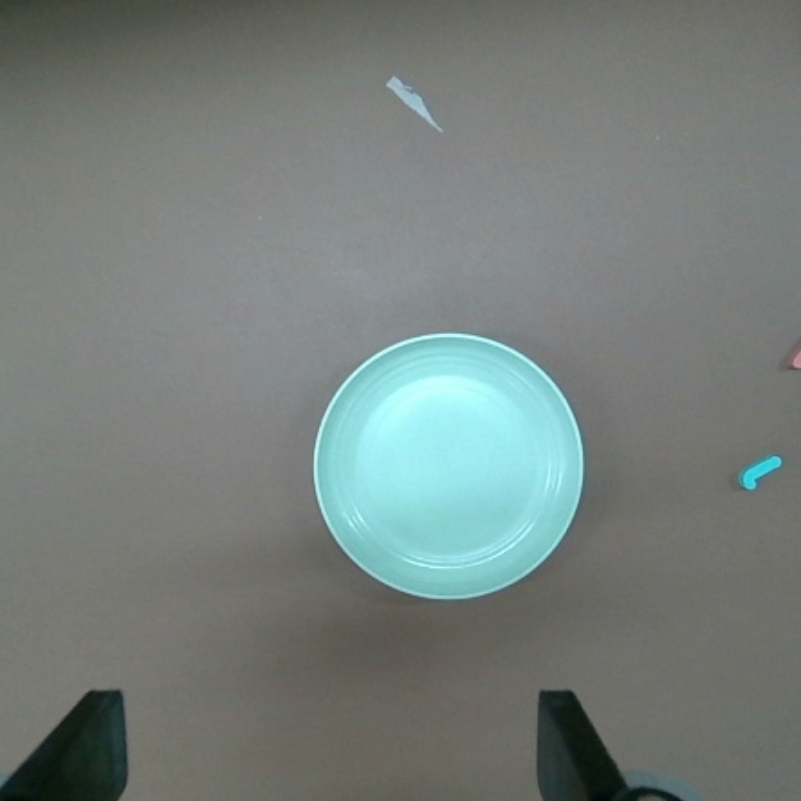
[request] How far are the fingers' ends from the green plate at (450,451), in m?
[reply] 0.378 m.
